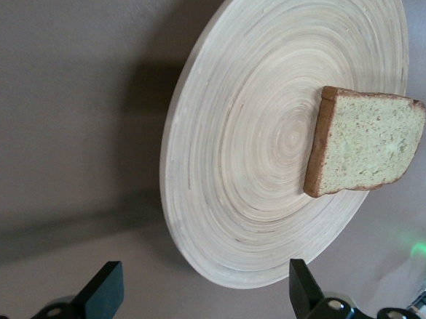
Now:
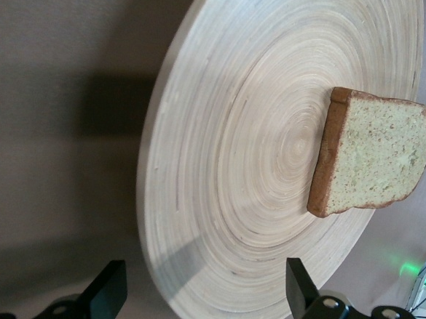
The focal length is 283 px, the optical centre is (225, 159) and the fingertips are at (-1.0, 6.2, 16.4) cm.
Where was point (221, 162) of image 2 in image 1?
[223, 153]
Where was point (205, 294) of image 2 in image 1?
[213, 254]
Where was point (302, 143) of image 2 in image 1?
[296, 135]
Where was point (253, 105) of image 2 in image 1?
[249, 107]
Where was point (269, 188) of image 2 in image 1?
[266, 173]
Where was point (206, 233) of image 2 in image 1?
[213, 207]
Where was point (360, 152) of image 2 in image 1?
[348, 142]
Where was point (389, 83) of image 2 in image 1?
[379, 79]
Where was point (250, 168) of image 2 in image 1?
[249, 157]
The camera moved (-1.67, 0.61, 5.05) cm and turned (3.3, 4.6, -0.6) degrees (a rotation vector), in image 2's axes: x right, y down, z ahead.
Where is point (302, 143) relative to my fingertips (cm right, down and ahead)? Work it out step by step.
Same point in image 1: (296, 135)
Lens distortion: small
Corrected for the turn = (296, 135) rotated by (-3.3, -4.6, 0.6) degrees = (272, 152)
Parallax in x = 272 - 302 = -30 px
Pixels from centre = 272 - 225 = 47 px
Depth = (focal length * move right - pixels from centre * move ahead) / parallax = (283 * (-1.67) - 47 * 5.05) / (-30) = (-472.61 - 237.35) / (-30) = -709.96 / (-30) = 23.7 cm
Right of the camera = (x - centre x) * depth / focal length = (302 - 225) * 23.7 / 283 = 6.4 cm
Down from the camera = (y - centre y) * depth / focal length = (143 - 159) * 23.7 / 283 = -1.3 cm
Offset = (right, down, depth) - fingertips = (6.4, -1.3, 23.7) - (-1.0, 6.2, 16.4) = (7.4, -7.5, 7.3) cm
Would closing now pinch that exact spot? no
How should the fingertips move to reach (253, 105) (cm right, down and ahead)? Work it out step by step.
Same point in image 1: (249, 107)
Lens distortion: small
Corrected for the turn = (249, 107) rotated by (-3.3, -4.6, 0.6) degrees = (227, 124)
Parallax in x = 227 - 253 = -26 px
Pixels from centre = 227 - 225 = 2 px
Depth = (focal length * move right - pixels from centre * move ahead) / parallax = (283 * (-1.67) - 2 * 5.05) / (-26) = (-472.61 - 10.1) / (-26) = -482.71 / (-26) = 18.6 cm
Right of the camera = (x - centre x) * depth / focal length = (253 - 225) * 18.6 / 283 = 1.8 cm
Down from the camera = (y - centre y) * depth / focal length = (105 - 159) * 18.6 / 283 = -3.5 cm
Offset = (right, down, depth) - fingertips = (1.8, -3.5, 18.6) - (-1.0, 6.2, 16.4) = (2.8, -9.7, 2.2) cm
Would closing now pinch that exact spot? no
